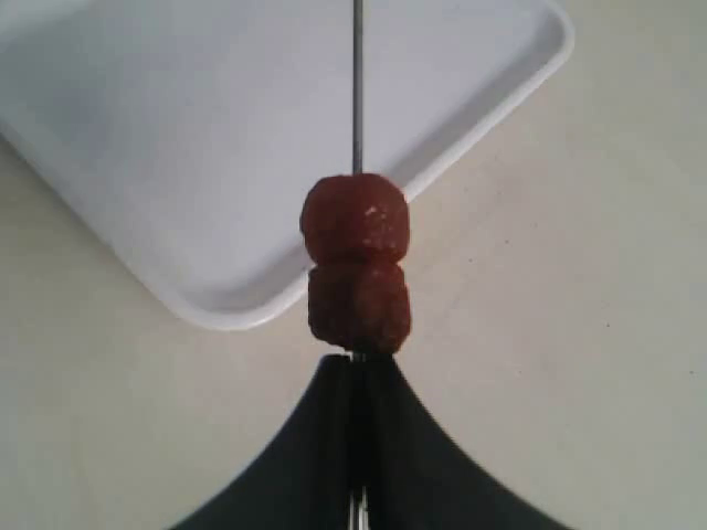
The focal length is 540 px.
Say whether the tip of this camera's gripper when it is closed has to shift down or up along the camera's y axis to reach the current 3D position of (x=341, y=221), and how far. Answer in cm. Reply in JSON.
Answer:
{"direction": "up", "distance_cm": 3.8}

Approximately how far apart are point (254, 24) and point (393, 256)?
7.84 inches

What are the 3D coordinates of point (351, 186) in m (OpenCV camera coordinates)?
(0.000, -0.012, 0.114)

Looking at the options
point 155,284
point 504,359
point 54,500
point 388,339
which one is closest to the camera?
point 388,339

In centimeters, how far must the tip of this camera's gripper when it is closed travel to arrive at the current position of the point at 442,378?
10.4

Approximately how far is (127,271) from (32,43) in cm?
12.0

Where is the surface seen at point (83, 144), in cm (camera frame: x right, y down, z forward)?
(-11.2, -4.2, 22.8)

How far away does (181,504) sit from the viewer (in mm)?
182

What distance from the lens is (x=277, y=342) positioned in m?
0.210

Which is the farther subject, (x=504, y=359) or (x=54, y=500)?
(x=504, y=359)

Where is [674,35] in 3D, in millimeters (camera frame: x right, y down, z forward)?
(190, -123, 323)

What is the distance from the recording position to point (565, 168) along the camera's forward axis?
0.269 m

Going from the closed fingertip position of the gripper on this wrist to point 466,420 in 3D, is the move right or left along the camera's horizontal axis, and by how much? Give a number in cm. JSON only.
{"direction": "right", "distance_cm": 4.3}

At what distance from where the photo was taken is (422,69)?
278mm

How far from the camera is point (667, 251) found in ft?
0.853

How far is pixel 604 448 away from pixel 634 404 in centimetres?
2.4

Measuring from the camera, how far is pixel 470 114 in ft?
0.889

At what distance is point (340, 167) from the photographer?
24.5 cm

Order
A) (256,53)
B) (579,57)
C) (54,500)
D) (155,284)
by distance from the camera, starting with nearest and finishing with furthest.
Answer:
1. (54,500)
2. (155,284)
3. (256,53)
4. (579,57)

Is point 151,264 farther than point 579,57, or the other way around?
point 579,57

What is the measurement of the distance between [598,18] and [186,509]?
0.324 meters

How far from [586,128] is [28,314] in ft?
0.870

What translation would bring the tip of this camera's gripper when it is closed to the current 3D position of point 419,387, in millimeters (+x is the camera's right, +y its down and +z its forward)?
(25, 22, 93)

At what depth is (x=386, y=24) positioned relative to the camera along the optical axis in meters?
0.286

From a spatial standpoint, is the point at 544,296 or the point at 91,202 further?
the point at 544,296

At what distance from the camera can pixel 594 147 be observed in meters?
0.278

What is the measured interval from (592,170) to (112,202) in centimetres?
22.2
